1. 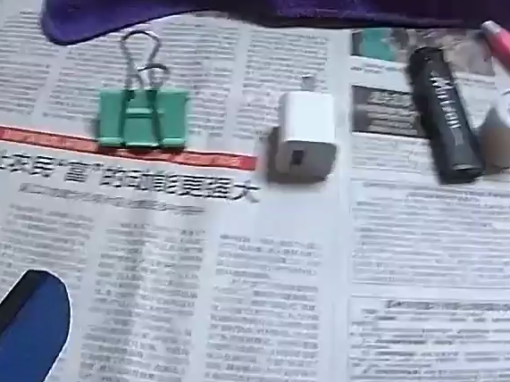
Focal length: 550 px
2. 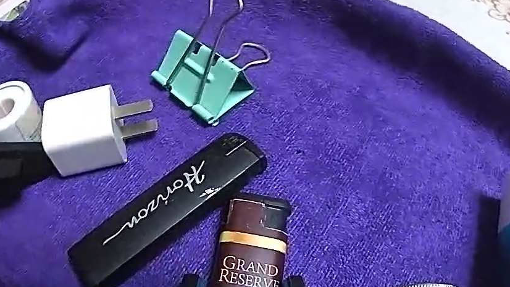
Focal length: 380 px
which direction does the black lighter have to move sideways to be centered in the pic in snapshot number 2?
right
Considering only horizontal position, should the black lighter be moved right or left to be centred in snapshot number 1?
left
